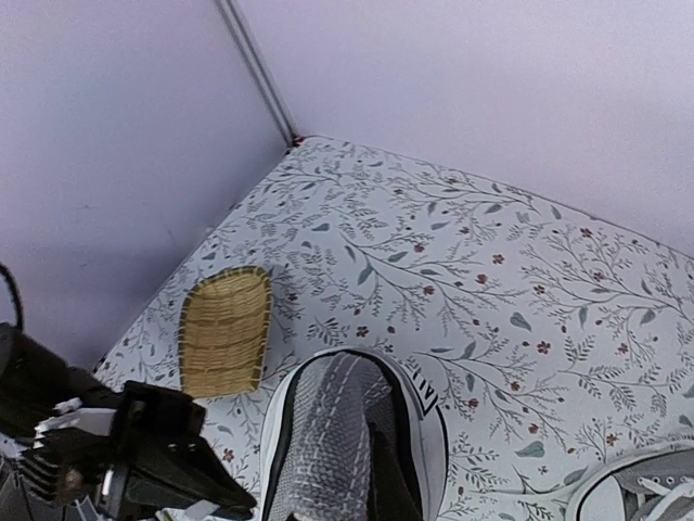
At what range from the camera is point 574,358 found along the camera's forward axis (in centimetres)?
37.4

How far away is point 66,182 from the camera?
0.501 meters

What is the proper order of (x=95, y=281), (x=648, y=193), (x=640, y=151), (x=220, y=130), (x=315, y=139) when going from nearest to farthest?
(x=640, y=151) → (x=648, y=193) → (x=95, y=281) → (x=220, y=130) → (x=315, y=139)

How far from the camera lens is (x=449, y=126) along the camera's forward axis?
546mm

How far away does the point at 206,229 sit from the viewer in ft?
2.546

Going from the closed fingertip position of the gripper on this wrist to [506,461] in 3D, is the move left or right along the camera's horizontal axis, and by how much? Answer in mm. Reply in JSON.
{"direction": "right", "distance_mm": 171}

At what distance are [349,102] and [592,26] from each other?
1.479 ft

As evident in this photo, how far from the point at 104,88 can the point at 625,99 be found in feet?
2.494

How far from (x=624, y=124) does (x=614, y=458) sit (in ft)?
1.266

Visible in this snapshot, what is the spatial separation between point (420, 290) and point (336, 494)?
17.45 inches

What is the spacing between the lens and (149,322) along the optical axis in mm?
614

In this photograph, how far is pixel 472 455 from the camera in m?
0.352

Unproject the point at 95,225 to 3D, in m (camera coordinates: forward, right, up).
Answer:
(0.573, -0.466, 0.061)

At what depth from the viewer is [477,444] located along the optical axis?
0.357 m

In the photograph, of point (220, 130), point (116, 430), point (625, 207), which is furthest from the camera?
point (220, 130)

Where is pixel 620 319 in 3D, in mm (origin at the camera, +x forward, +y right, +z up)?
(377, 346, -78)

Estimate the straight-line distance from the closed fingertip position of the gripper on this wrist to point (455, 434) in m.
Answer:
0.336

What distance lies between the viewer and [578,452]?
31.2 cm

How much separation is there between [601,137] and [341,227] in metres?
0.418

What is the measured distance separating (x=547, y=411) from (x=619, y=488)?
4.99 inches

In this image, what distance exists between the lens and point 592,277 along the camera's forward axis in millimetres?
423

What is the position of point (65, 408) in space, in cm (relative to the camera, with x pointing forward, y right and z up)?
(19.4, -20.0, -10.7)

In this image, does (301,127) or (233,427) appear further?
(301,127)

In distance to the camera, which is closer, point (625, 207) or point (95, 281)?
point (625, 207)

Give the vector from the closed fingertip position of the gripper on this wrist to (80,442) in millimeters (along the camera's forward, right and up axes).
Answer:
(46, -139, -42)

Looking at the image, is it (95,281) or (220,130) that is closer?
(95,281)

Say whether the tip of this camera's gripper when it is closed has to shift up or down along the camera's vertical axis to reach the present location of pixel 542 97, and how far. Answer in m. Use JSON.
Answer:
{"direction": "up", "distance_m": 0.257}
